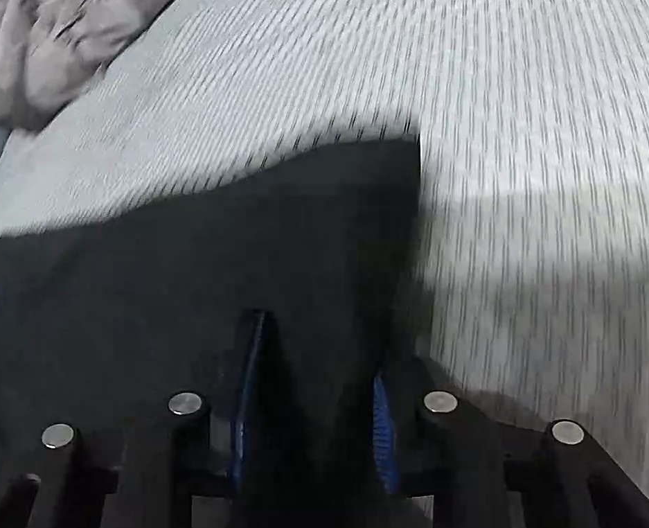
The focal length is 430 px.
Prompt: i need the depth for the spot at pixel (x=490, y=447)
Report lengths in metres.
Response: 0.069 metres

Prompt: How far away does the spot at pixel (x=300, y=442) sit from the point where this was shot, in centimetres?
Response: 11.4 centimetres

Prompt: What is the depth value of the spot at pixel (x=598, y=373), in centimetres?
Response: 9.1 centimetres

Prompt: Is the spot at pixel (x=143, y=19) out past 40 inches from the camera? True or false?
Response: false

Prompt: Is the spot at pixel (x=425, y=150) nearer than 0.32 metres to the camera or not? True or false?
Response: true

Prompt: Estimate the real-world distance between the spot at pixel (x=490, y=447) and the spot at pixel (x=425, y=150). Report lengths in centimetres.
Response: 10.6 centimetres

